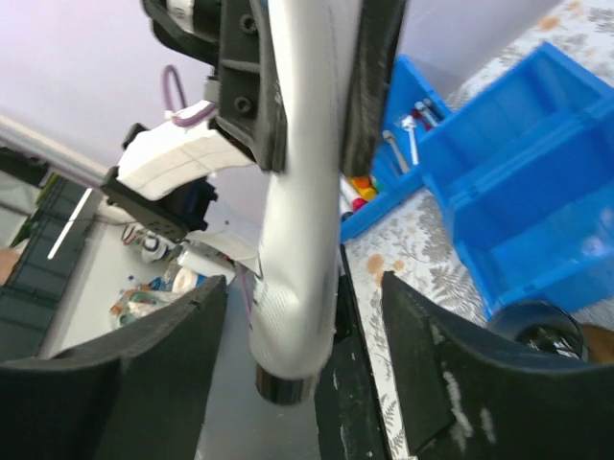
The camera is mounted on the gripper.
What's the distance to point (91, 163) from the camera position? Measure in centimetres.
About 80.6 centimetres
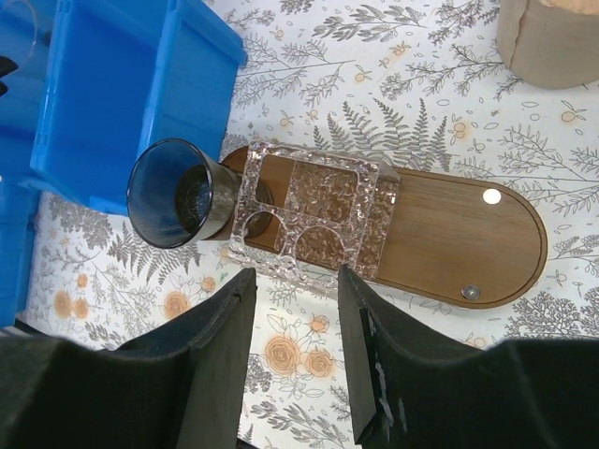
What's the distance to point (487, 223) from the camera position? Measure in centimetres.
About 28.2 centimetres
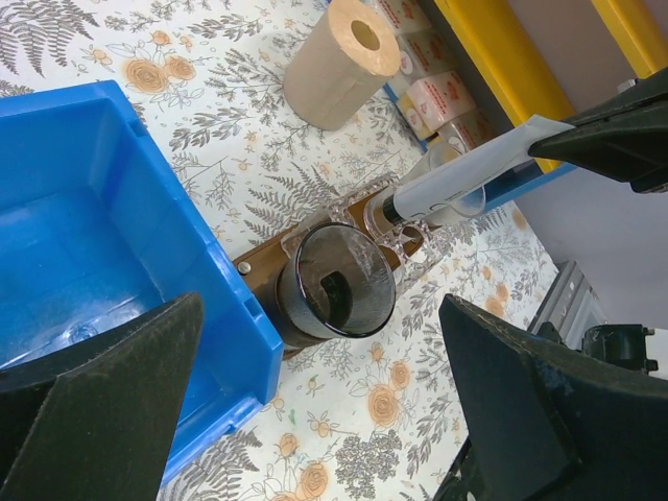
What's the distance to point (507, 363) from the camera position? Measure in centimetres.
About 9.6 centimetres
